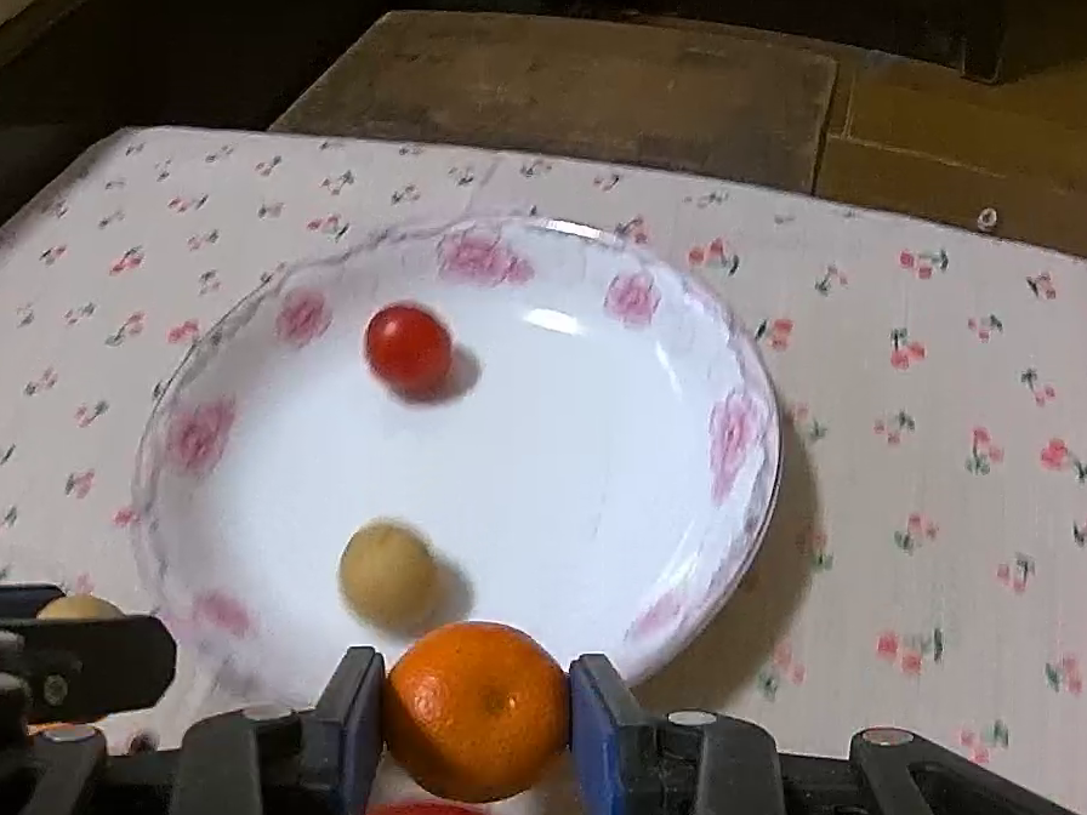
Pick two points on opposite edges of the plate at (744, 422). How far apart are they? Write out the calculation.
Actual size ≈ 18.6 cm
Opposite edges: (137, 475), (781, 437)
Size in pixels = √((781 - 137)² + (475 - 437)²) = 645 px
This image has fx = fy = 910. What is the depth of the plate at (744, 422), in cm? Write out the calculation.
Depth = focal length × actual size / size in pixels = 910 × 18.6 / 645 = 26.2 cm
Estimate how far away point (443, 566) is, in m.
0.26
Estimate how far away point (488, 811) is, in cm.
21.9
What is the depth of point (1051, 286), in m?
0.29
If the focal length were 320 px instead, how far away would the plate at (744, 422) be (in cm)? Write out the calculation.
Depth = focal length × actual size / size in pixels = 320 × 18.6 / 645 = 9.2 cm
